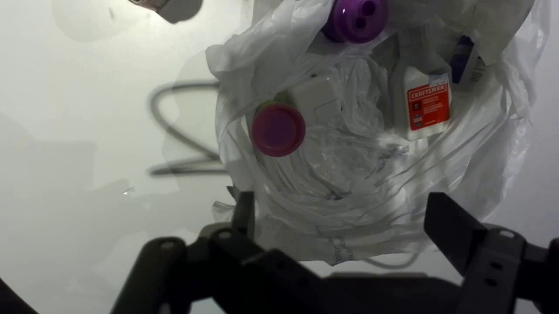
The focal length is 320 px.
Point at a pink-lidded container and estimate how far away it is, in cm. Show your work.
Pixel: (278, 130)
Endpoints: (253, 118), (301, 142)
Size in the image = √((301 − 253)² + (142 − 118)²) = 54 px
True size ≈ 5.1 cm
Depth = focal length × true size / size in the image = 320 × 5.1 / 54 = 30.2 cm
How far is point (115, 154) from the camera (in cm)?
33.1
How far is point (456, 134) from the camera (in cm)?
34.0
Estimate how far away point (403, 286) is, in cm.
9.2
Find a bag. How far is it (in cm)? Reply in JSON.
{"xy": [358, 218], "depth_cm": 37.2}
